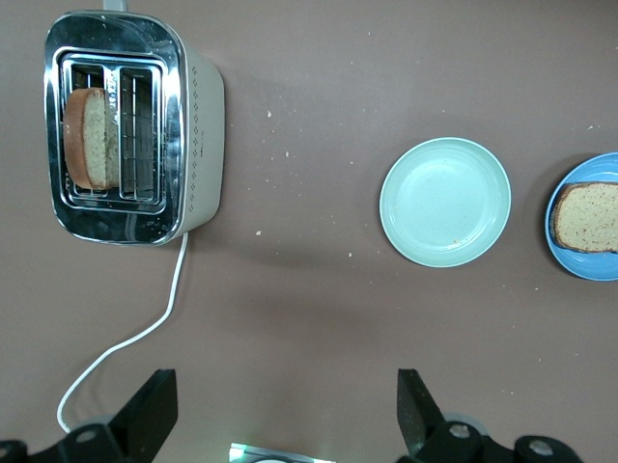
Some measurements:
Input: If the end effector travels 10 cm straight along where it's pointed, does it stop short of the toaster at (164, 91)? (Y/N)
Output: Y
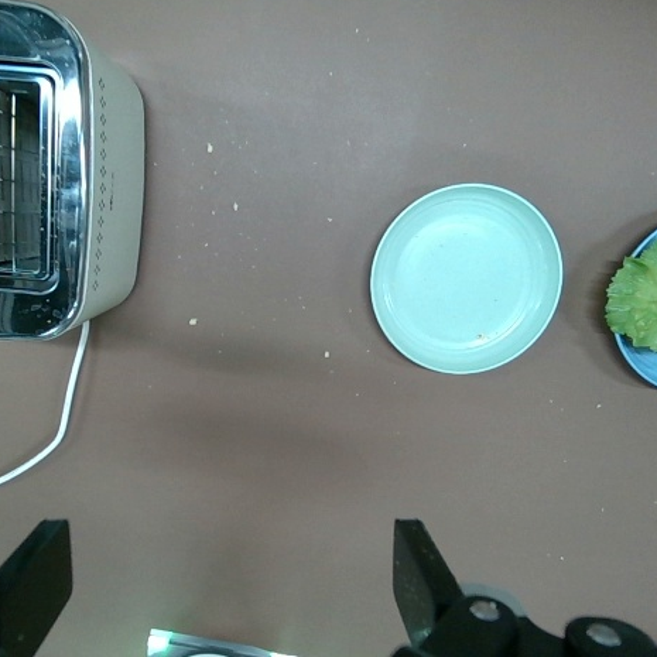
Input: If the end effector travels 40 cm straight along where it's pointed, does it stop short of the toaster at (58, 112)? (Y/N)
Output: N
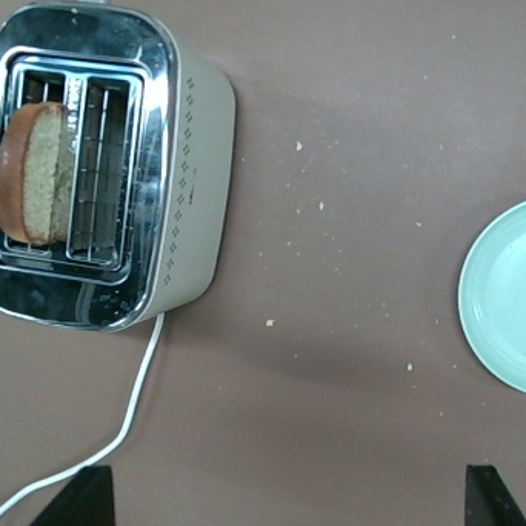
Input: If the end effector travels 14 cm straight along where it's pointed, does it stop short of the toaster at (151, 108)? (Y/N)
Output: Y
